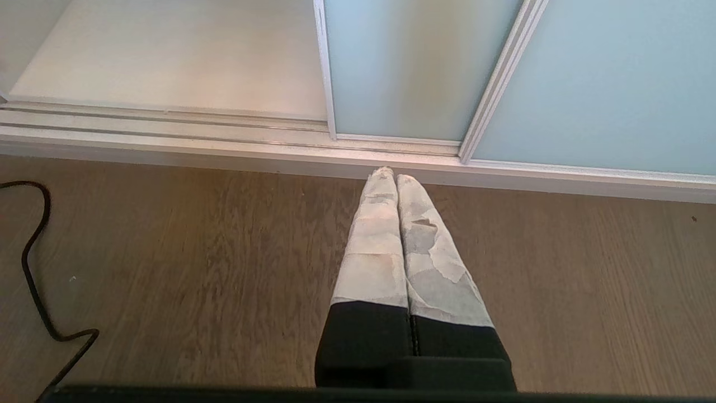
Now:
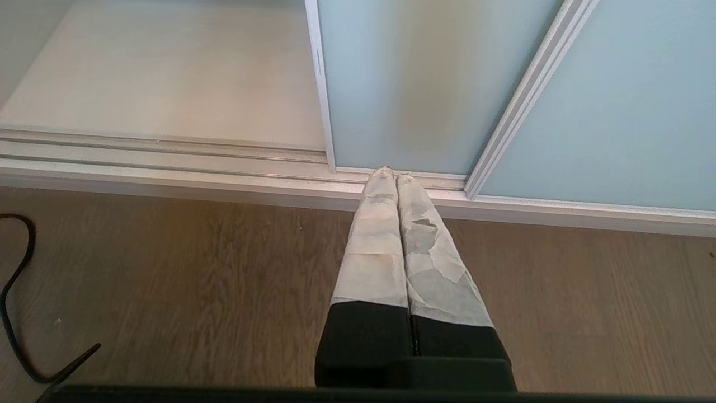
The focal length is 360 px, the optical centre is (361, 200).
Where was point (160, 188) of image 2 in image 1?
[169, 156]
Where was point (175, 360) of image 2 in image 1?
[185, 314]
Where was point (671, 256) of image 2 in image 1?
[656, 219]
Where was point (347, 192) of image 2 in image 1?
[346, 158]
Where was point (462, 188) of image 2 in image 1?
[456, 154]
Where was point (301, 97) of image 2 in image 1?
[303, 70]
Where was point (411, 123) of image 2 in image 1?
[407, 85]
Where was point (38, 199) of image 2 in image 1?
[52, 168]
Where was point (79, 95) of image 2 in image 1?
[90, 69]
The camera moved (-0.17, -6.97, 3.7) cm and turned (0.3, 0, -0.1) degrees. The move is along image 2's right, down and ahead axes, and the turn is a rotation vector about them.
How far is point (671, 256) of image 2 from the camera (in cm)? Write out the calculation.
In image 1: (656, 219)
Lens distortion: small
Corrected for the turn = (656, 219) rotated by (-0.3, 0, 0.1) degrees = (656, 221)
Shift in y = 221 - 256 = -35 px
Pixels from centre = 221 - 200 = 21 px
Depth = (focal length · move down - pixels from centre · move ahead) / shift = (360 · (-6.97) - 21 · 3.7) / (-35) = (-2509.2 - 77.7) / (-35) = -2586.9 / (-35) = 73.9 cm
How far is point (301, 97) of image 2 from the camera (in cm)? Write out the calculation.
In image 1: (303, 70)
Lens distortion: small
Corrected for the turn = (303, 70) rotated by (-0.3, 0, 0.1) degrees = (303, 72)
Shift in y = 72 - 97 = -25 px
Pixels from centre = 72 - 200 = -128 px
Depth = (focal length · move down - pixels from centre · move ahead) / shift = (360 · (-6.97) - (-128) · 3.7) / (-25) = (-2509.2 - (-473.6)) / (-25) = -2035.6 / (-25) = 81.4 cm
